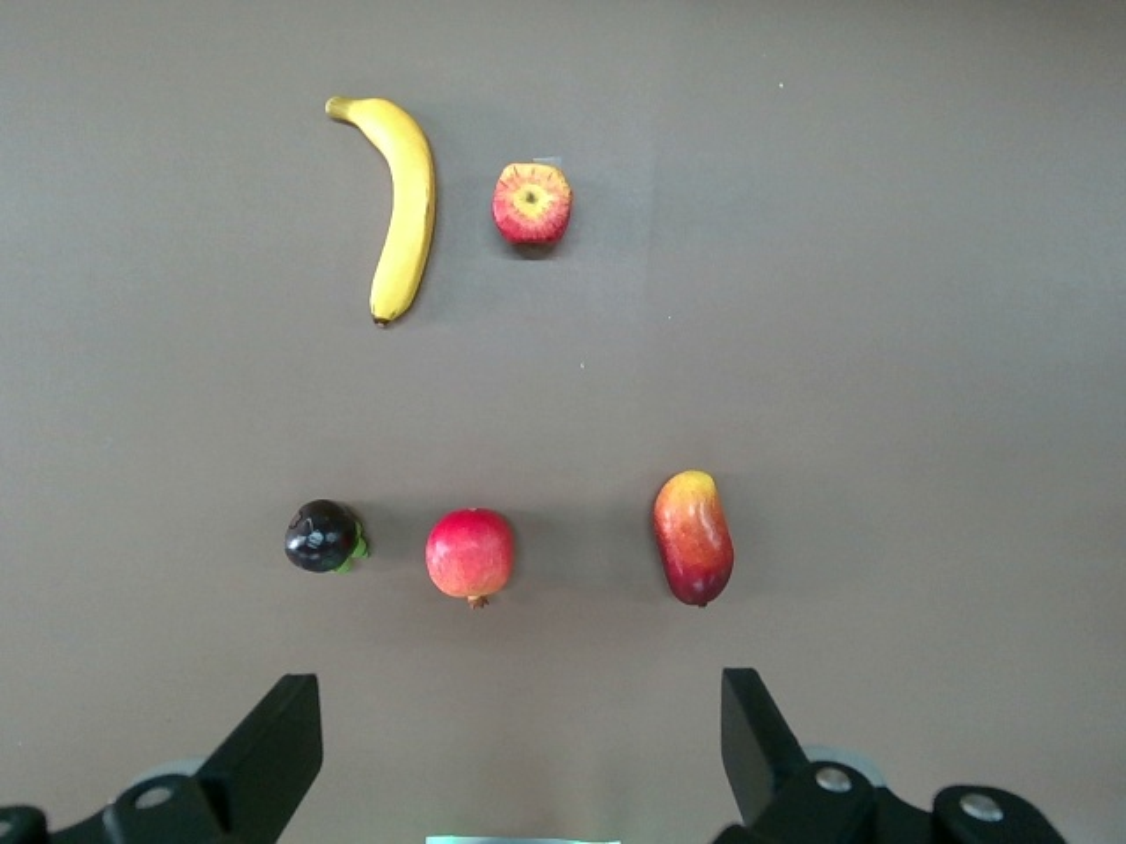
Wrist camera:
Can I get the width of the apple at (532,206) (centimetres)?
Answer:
6.3 cm
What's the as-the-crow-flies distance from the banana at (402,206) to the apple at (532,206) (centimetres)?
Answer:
11.1 cm
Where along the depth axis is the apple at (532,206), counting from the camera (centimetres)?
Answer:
53.7 cm
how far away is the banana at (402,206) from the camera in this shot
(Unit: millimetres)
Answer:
559 mm
